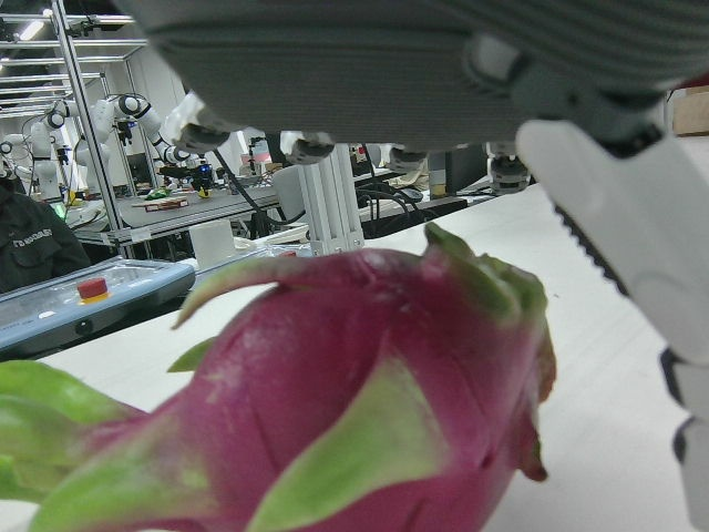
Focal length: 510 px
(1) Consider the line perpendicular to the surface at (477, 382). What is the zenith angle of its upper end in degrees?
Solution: 72
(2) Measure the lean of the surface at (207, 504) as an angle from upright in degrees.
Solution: 21
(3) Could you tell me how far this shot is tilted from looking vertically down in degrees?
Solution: 76
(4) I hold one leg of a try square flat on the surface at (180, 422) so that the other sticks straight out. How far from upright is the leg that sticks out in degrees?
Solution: 35
